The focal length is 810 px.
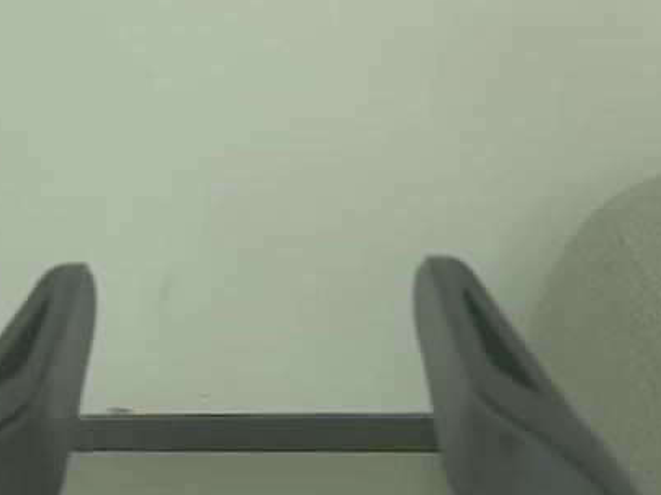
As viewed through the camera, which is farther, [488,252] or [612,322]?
[488,252]

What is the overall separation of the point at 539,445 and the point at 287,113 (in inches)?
20.45

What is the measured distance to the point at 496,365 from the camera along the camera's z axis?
9.6cm

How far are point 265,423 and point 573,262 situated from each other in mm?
348

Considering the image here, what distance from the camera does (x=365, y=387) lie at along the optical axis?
72.4 centimetres

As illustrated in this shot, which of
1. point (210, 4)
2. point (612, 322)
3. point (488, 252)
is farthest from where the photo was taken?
point (488, 252)

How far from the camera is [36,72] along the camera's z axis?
0.570m

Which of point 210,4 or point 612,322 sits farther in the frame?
point 210,4

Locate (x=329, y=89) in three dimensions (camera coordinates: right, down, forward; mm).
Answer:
(-2, -111, 576)

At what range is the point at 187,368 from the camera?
71.8 centimetres

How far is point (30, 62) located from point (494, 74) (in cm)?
32.6

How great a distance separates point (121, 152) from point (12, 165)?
0.091 m

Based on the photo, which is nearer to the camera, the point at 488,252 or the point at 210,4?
the point at 210,4

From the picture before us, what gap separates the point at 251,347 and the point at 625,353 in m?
0.352

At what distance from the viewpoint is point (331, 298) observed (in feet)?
2.206

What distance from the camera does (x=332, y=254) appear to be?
649 mm

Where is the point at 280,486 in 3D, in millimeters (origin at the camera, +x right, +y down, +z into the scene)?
(-46, 219, 740)

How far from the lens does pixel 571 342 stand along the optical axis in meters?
0.483

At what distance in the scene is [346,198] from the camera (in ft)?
2.042

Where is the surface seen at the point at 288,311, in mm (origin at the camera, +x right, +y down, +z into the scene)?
(-36, 54, 681)

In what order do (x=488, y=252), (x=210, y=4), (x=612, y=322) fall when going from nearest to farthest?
1. (x=612, y=322)
2. (x=210, y=4)
3. (x=488, y=252)

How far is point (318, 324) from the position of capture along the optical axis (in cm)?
68.6

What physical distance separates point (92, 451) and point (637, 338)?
1.770 feet
